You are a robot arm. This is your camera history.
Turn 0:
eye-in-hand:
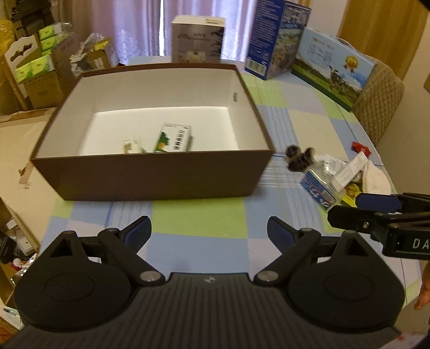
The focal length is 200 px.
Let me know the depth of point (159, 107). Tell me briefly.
Depth: 423 mm.

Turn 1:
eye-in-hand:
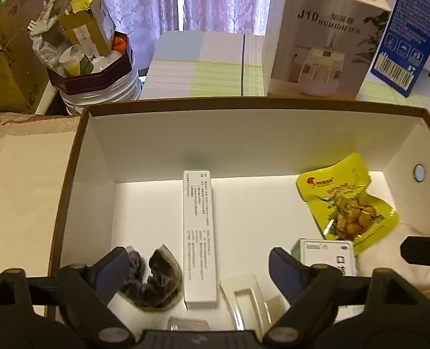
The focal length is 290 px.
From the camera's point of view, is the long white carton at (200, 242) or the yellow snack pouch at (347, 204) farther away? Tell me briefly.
The yellow snack pouch is further away.

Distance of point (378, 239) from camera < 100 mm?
no

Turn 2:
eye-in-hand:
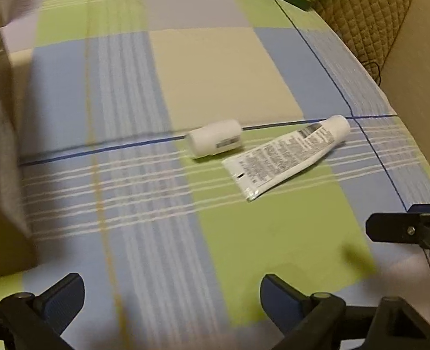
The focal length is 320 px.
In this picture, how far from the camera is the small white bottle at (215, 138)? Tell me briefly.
Looks like 267 mm.

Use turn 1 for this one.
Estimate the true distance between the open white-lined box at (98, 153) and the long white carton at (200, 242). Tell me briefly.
Roughly 112 mm in a straight line.

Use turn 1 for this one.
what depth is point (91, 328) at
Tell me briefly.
I'd say 60 mm.

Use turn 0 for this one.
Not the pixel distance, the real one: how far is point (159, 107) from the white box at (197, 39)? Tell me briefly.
My estimate is 190 mm.

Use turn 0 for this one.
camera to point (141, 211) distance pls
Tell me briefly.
285 mm or so.

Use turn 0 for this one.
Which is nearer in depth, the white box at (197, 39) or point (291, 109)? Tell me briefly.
The white box at (197, 39) is closer.

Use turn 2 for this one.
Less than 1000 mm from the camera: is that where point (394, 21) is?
yes

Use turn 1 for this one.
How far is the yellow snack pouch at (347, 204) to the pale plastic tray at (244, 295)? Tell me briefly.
It's about 133 mm.

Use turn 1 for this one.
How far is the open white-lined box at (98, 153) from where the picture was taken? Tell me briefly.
The camera is 229 mm from the open white-lined box at (98, 153).

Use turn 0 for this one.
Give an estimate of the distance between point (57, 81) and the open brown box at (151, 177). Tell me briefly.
Straight line: 877 mm.

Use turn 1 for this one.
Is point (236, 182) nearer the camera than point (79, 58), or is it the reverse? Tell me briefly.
Point (236, 182) is closest.

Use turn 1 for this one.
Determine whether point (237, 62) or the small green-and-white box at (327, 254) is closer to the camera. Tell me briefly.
The small green-and-white box at (327, 254), it seems.

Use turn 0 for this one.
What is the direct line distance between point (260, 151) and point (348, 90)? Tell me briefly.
About 523 mm.

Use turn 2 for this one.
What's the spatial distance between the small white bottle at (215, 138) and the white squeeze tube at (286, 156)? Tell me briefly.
It's about 69 mm.

